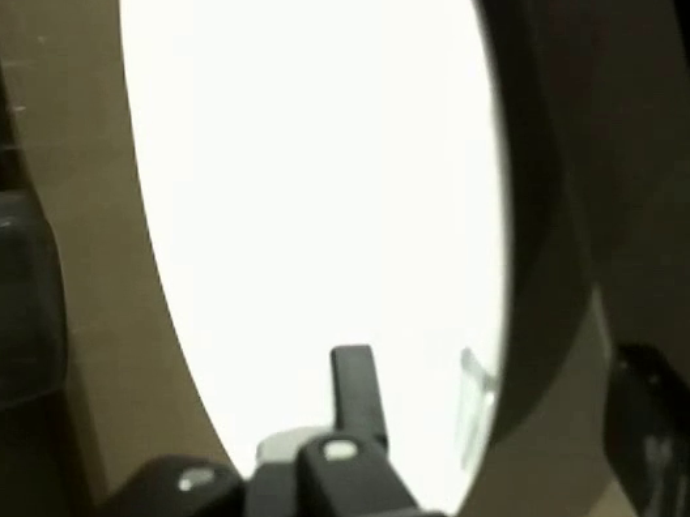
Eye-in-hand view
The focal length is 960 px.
The spot at (535, 33) has a depth from the camera of 19.2 cm.
From where the picture was taken, the spot at (685, 370) is about 19.9 cm away.
When the spot at (152, 77) and the spot at (0, 405) are compared by distance to the camera, the closer is the spot at (152, 77).
The photo places the spot at (307, 515) at a depth of 11.7 cm.
The camera sees the spot at (268, 351) at a depth of 28.2 cm.
Seen from the camera, the spot at (52, 131) lies at a depth of 53.6 cm.
